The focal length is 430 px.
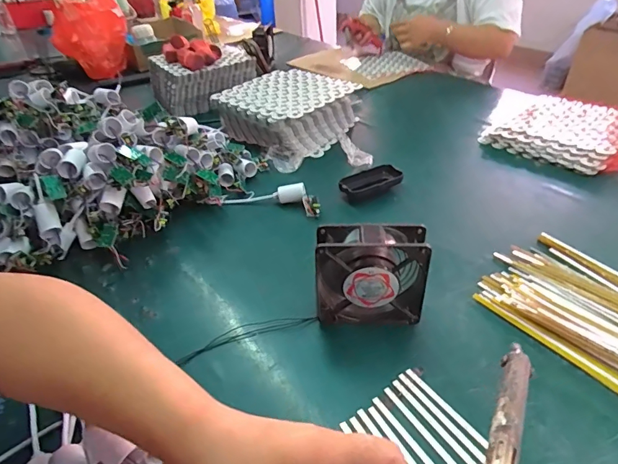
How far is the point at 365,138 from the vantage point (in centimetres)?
100.5

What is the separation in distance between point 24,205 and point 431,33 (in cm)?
113.4

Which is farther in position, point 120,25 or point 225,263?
point 120,25

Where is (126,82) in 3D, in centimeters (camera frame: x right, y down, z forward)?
(-56.7, -46.5, 132.7)

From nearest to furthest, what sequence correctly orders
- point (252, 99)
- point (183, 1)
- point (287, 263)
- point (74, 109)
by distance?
point (287, 263) < point (74, 109) < point (252, 99) < point (183, 1)

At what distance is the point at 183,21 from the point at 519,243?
1.58 metres

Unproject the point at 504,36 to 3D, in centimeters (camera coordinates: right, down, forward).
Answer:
(57.2, -57.4, 125.4)

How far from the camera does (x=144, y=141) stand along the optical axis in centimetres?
71.4

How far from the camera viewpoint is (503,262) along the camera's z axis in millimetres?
584

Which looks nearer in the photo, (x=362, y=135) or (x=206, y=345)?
(x=206, y=345)

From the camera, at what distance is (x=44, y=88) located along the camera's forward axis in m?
0.75

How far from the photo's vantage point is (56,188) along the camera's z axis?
1.999 feet

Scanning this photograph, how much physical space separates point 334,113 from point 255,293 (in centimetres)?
51.5

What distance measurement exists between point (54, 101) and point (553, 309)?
2.760 ft

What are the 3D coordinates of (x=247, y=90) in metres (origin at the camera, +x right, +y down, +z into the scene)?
(-0.139, -0.317, 0.961)

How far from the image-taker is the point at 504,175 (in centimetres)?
78.5

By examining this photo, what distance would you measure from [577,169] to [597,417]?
0.51 meters

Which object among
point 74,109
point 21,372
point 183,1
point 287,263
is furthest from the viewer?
point 183,1

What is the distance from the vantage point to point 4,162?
70.8cm

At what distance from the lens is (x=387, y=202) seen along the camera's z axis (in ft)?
2.31

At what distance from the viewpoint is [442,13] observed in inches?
52.03

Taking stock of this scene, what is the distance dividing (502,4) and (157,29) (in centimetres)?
139.6

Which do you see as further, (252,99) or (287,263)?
(252,99)
